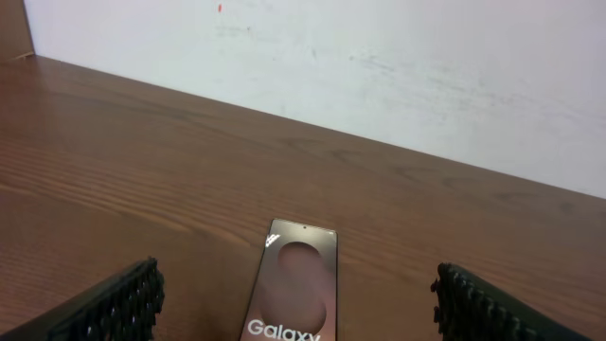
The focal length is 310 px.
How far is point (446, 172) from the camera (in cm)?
57.7
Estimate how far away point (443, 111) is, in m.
0.59
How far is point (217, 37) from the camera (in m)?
0.54
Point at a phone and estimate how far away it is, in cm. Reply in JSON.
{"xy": [291, 315], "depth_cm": 25.3}
